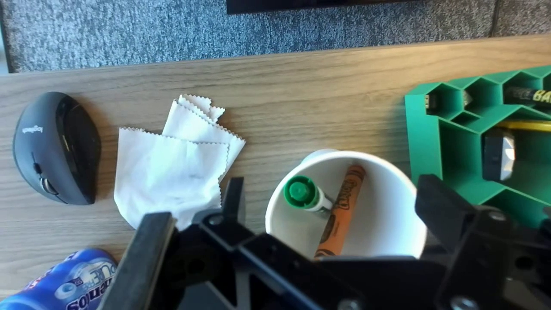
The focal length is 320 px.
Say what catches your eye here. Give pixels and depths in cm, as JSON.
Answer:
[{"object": "orange crayon", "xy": [342, 210], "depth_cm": 22.3}, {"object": "green-capped marker", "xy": [299, 192], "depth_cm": 16.9}]

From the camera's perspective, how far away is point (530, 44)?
252mm

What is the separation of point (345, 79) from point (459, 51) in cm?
9.4

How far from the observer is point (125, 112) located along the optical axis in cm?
29.7

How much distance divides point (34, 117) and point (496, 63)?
390 mm

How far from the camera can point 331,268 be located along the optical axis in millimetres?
89

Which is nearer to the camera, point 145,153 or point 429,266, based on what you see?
point 429,266

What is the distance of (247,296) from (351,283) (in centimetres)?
3.4

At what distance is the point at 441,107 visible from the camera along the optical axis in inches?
9.85

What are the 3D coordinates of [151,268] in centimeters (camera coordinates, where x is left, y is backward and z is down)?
(3.5, -9.0, 3.2)

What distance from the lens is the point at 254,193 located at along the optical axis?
0.297m

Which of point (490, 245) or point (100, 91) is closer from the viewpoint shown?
point (490, 245)

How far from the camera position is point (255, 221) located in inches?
11.83

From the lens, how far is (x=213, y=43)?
0.999m

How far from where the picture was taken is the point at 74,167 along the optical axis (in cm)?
27.7

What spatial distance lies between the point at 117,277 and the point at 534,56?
0.322m

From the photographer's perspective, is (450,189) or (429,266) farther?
(450,189)

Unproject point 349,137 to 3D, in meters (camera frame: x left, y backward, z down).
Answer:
(-0.067, -0.280, -0.015)
